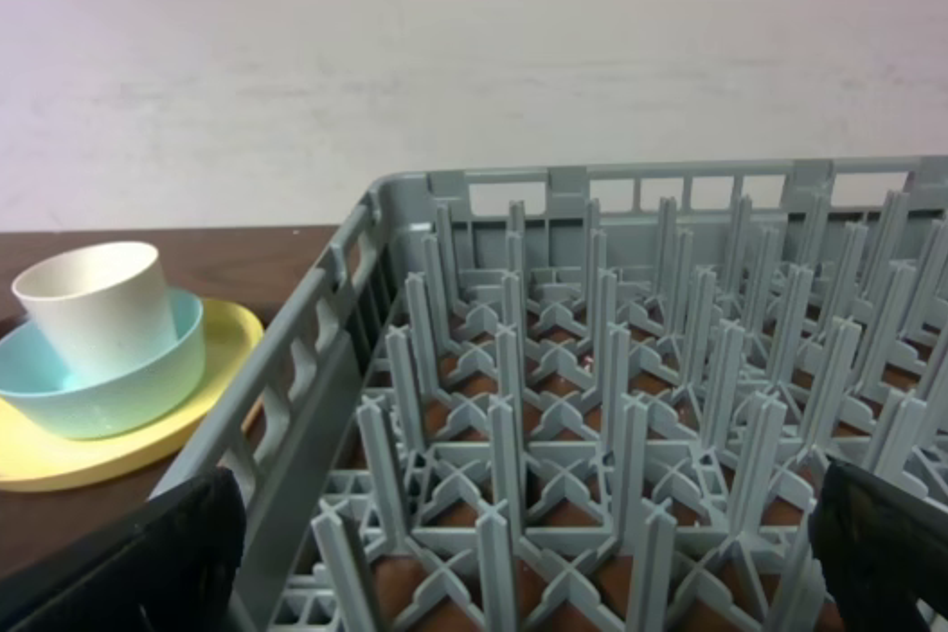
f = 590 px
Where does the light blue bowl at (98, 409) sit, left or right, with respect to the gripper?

left

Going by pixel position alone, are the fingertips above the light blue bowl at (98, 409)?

no

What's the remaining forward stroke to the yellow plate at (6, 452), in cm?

approx. 19.7 cm

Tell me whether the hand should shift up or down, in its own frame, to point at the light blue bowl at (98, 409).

down

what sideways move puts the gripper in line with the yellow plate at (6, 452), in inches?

11.8 in left

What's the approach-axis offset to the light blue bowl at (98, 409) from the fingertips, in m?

approx. 0.203 m

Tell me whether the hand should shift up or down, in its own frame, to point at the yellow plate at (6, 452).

down

